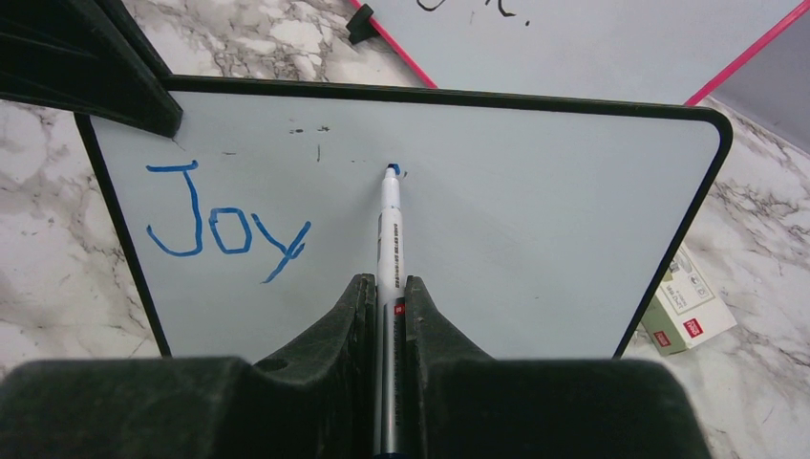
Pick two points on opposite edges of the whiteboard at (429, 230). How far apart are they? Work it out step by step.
Real size ≈ 29.6 cm
Edge pixels: (110, 213), (677, 244)
Size in the image = sqrt((677 - 110)^2 + (244 - 213)^2) = 568 px
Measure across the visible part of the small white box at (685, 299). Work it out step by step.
Real size ≈ 6.1 cm
Edge pixels: (645, 327), (708, 284)
Size in the image = sqrt((708 - 645)^2 + (327 - 284)^2) = 76 px
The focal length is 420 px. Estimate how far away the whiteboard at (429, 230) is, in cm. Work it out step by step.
Distance = focal length * real size / size in the image = 420 * 29.6 / 568 = 21.9 cm
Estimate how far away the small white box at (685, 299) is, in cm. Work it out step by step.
Distance = focal length * real size / size in the image = 420 * 6.1 / 76 = 33.7 cm
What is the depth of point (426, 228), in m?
0.213
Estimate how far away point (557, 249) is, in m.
0.227
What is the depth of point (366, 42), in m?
0.442
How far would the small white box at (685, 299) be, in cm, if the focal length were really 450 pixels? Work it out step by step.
Distance = focal length * real size / size in the image = 450 * 6.1 / 76 = 36.1 cm
